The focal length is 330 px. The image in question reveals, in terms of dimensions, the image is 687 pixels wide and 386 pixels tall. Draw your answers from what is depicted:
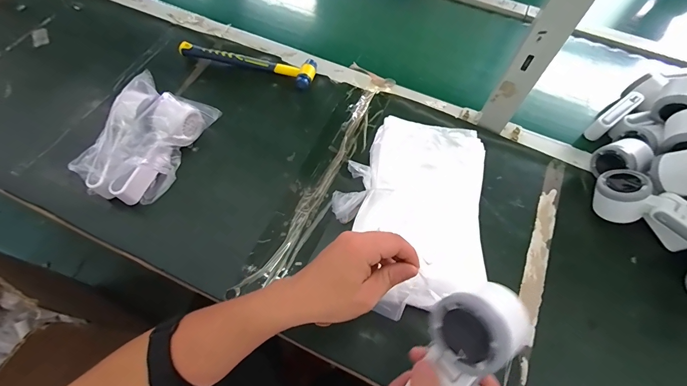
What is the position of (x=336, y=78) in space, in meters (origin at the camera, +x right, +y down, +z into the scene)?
(-0.013, -0.204, 0.595)

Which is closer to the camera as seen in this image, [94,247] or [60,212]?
[60,212]

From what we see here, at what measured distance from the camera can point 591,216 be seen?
0.486 m

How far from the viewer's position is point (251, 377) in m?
0.546

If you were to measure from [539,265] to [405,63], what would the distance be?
0.431 metres

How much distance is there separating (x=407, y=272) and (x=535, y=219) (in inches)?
10.85

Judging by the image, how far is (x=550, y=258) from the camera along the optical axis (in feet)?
1.501

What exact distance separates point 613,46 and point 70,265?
1.706m

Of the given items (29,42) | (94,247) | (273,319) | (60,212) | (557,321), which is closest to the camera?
(273,319)

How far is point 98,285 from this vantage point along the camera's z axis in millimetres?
1187

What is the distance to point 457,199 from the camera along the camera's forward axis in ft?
1.420

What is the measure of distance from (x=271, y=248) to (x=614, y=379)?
44.2 centimetres

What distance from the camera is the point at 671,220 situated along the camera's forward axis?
41.7 cm

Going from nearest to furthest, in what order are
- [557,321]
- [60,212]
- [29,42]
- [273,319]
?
[273,319] → [557,321] → [60,212] → [29,42]

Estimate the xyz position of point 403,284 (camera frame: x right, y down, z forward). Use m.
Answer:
(0.068, 0.104, 0.381)

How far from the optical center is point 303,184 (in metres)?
0.502

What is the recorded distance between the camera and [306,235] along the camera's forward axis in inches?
18.13

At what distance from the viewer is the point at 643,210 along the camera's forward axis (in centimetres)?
43.9

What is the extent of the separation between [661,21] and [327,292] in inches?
70.89

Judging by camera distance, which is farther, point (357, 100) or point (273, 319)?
point (357, 100)

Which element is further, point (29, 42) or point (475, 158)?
point (29, 42)

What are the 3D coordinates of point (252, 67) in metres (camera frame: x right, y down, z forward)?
(-0.161, -0.222, 0.593)

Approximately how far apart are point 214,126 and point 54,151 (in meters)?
0.243
